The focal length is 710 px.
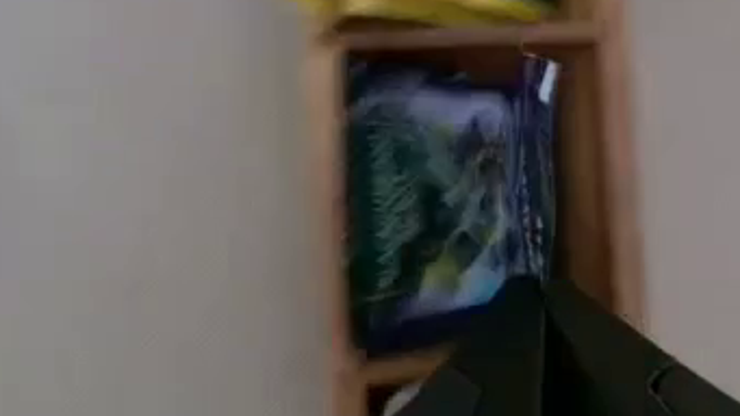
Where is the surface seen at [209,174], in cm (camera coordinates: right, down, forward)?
(-4.4, -1.0, 20.7)

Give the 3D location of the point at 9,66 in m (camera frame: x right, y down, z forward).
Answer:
(-0.096, -0.039, 0.205)

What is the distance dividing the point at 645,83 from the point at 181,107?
139mm

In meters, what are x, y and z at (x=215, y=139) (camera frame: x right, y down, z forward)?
(-0.042, -0.019, 0.207)

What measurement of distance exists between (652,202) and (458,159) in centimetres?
7.8

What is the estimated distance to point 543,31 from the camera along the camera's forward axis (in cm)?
16.0

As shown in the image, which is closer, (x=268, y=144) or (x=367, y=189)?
(x=367, y=189)

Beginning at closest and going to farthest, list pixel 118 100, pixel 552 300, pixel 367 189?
pixel 552 300, pixel 367 189, pixel 118 100

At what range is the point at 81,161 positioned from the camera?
0.206 m

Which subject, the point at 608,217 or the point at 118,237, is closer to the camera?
the point at 608,217

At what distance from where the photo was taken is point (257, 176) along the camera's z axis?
207 mm

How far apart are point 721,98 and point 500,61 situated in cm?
9.2

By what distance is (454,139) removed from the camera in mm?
171

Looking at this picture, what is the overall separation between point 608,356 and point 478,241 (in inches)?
4.00

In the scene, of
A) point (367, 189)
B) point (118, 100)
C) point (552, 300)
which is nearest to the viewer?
point (552, 300)

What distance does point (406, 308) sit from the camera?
0.165m

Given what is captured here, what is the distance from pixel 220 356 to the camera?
0.207m

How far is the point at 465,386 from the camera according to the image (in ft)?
0.229

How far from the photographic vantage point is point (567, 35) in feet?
0.527

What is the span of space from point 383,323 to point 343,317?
1.0cm

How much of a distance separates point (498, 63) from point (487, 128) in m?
0.017

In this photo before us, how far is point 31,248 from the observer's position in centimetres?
20.6

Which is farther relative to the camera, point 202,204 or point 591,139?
point 202,204
